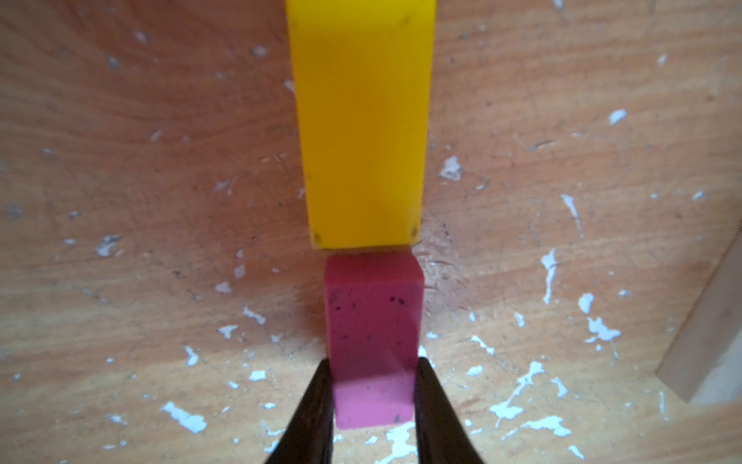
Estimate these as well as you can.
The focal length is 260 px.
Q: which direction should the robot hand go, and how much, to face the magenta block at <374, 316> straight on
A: Left by 0 mm, up by 32 mm.
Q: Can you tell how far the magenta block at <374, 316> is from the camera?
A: 75 mm.
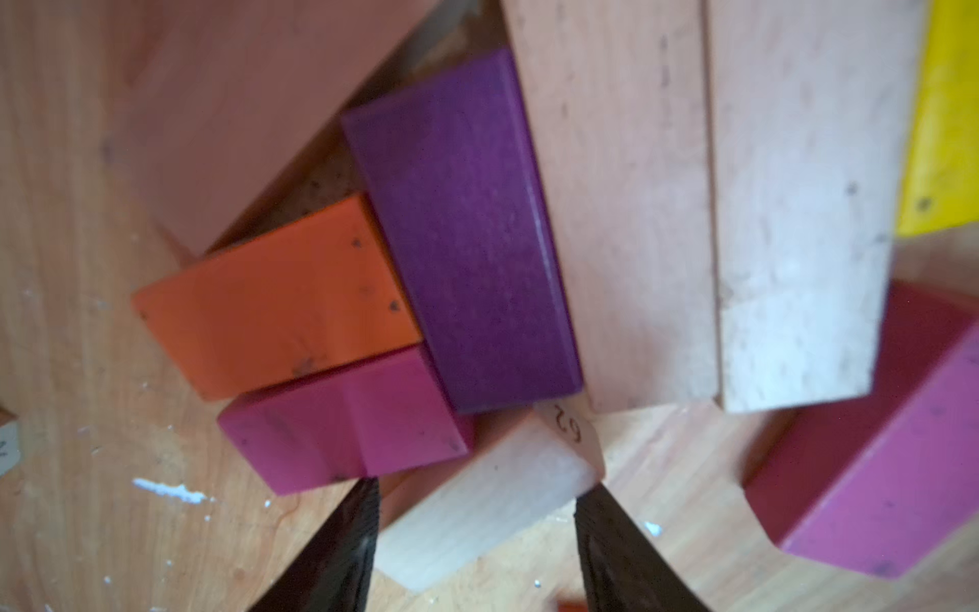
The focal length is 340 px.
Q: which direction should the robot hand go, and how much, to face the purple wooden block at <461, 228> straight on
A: Left by 4 mm, up by 71 mm.
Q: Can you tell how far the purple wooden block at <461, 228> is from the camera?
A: 61 mm.
